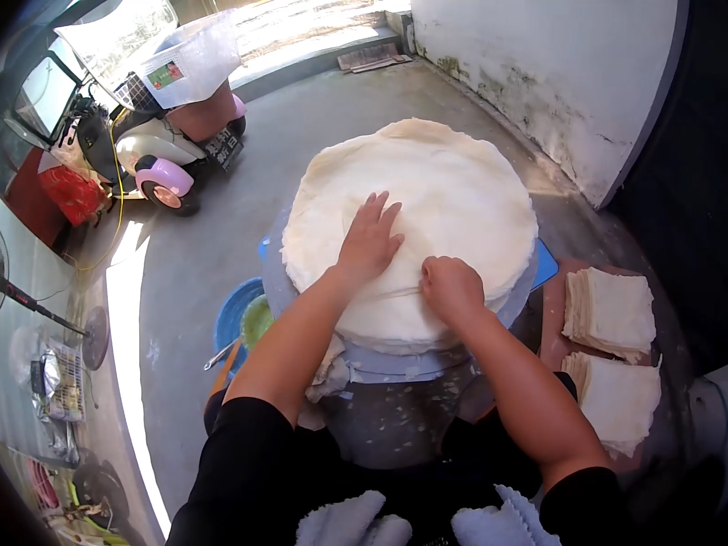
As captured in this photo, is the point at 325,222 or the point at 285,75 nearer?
the point at 325,222

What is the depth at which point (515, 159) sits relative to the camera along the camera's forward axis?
3.649ft

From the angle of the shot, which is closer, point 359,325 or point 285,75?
point 359,325

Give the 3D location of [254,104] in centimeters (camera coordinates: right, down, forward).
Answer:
(-84.7, -124.6, 171.3)

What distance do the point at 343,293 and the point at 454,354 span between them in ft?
0.78

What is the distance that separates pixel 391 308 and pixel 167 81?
1.09 m

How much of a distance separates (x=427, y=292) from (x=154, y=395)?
1.17 m

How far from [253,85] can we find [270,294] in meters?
1.96

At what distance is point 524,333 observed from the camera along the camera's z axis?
0.77 metres

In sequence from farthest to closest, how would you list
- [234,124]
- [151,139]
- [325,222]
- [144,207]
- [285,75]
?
[285,75] > [144,207] > [234,124] > [151,139] > [325,222]

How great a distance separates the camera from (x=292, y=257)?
52.9 centimetres

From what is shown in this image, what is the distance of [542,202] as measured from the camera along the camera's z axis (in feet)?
3.28

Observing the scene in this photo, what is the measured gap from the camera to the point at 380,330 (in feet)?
1.49

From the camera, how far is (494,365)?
306 millimetres

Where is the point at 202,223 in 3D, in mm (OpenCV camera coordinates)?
(-829, -239, 1244)

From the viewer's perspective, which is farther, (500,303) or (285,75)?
(285,75)

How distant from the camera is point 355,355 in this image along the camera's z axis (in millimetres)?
503

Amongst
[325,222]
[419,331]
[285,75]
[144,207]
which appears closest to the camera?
[419,331]

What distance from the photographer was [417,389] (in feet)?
2.52

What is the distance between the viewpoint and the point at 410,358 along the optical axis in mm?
483

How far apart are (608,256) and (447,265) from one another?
3.127 ft

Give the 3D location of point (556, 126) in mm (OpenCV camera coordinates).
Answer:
(829, -624, 875)

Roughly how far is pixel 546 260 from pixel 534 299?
382mm
